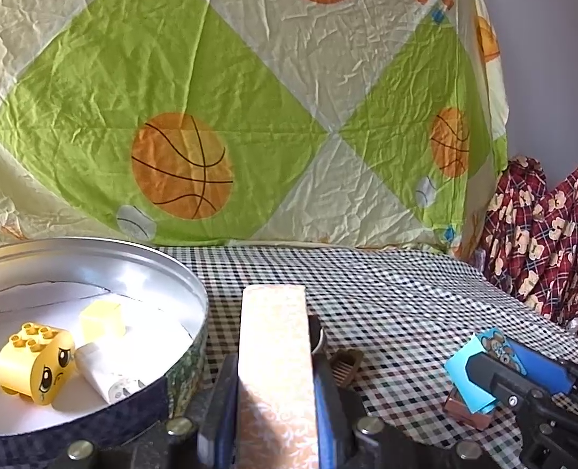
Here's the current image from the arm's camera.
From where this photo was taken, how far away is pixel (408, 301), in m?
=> It's 0.432 metres away.
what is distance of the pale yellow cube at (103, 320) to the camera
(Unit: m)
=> Looks like 0.215 metres.
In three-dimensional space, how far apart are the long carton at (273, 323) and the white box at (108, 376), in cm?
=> That's roughly 13.0 centimetres.
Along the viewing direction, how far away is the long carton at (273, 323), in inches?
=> Somewhere near 4.7 inches.
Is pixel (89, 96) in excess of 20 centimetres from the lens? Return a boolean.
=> true
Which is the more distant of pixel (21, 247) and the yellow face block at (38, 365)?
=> Pixel (21, 247), it's more distant.
